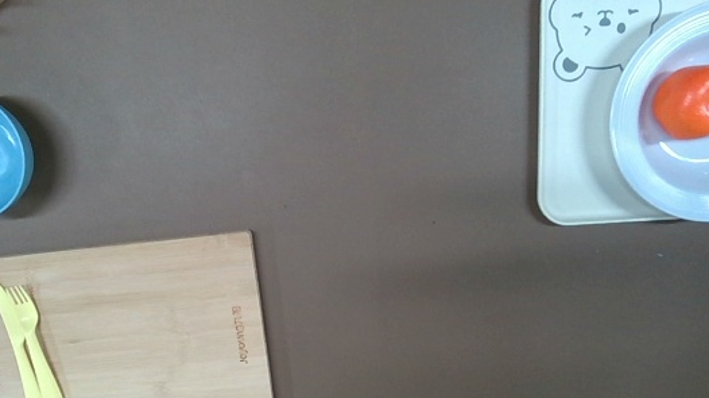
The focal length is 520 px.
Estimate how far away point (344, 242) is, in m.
0.596
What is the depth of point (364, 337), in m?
0.615
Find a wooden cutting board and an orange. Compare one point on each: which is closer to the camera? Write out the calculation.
Wooden cutting board: at (152, 332), depth ≈ 60.4 cm
Orange: at (696, 99), depth ≈ 50.8 cm
Comparison: 50.8 < 60.4
Closer: orange
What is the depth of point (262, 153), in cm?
57.9
